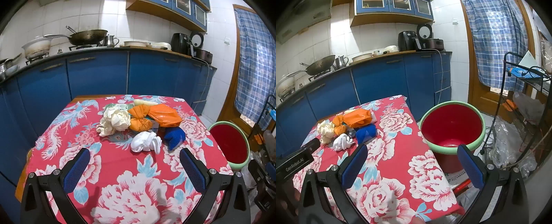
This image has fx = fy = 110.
Question: The floral-clothed bench seen at 121,181 vs the point at 46,91, which is nearer the lens?
Answer: The floral-clothed bench seen at 121,181

Question: What's the range from the camera to the point at 145,190?
Answer: 6.6 inches

Question: Tell me how far into the scene the point at 120,63 sits, measured from the camera.
Answer: 23.7 inches

